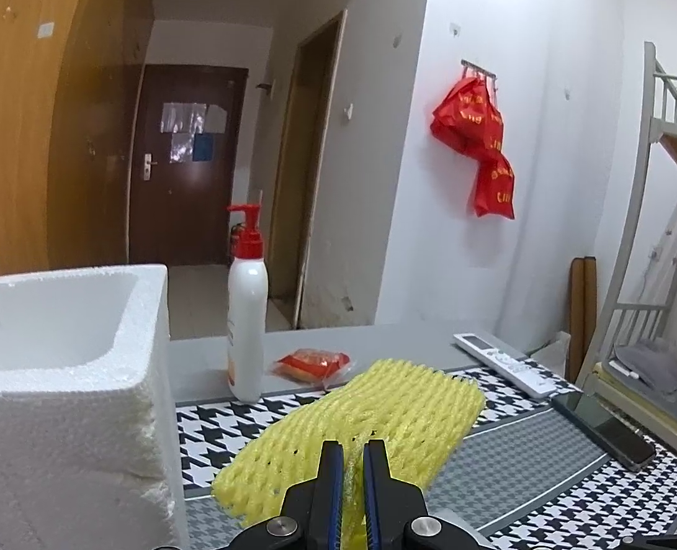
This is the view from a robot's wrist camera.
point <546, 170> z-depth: 1.74 m
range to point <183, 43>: 3.05 m
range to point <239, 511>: 0.11 m
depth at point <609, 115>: 1.85 m
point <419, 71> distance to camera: 1.32 m
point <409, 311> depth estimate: 1.62 m
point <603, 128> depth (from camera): 1.86 m
